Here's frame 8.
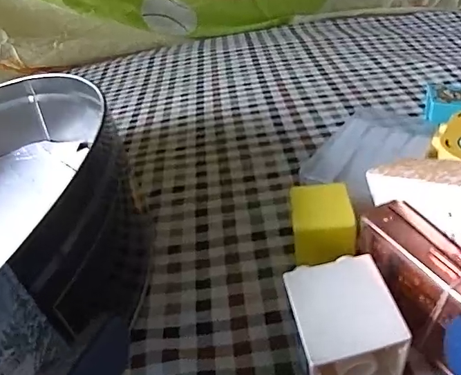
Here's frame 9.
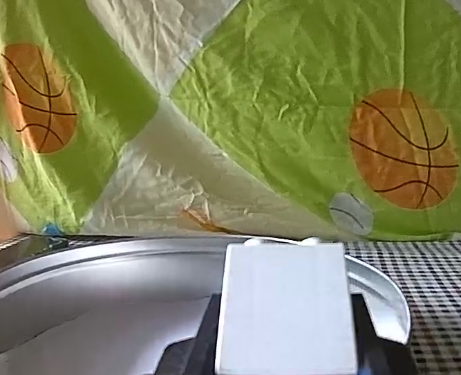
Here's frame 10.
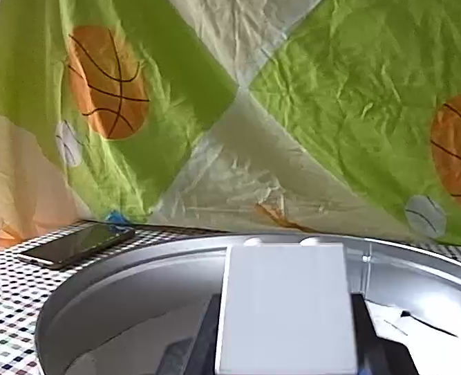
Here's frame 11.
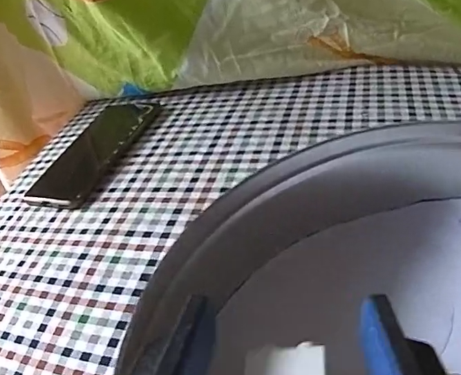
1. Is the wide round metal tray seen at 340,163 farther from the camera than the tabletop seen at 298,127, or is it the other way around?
the tabletop
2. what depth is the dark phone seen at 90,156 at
approximately 37.8cm
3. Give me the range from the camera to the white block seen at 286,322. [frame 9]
approximately 9.3cm
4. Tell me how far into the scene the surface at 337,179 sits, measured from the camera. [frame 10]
approximately 54.1cm
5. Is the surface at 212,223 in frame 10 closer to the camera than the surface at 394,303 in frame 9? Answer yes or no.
no
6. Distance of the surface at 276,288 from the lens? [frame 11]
approximately 21.8cm
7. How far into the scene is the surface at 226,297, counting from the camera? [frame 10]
approximately 10.0cm
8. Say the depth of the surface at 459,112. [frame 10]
approximately 47.2cm
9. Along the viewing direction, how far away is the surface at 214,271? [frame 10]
approximately 34.2cm
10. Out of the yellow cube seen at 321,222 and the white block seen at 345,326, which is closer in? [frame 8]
the white block
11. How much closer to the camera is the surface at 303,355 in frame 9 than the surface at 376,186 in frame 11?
14.6cm
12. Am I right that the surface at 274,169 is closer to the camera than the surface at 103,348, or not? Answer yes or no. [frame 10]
no
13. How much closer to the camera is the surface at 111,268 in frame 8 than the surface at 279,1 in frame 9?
34.8cm
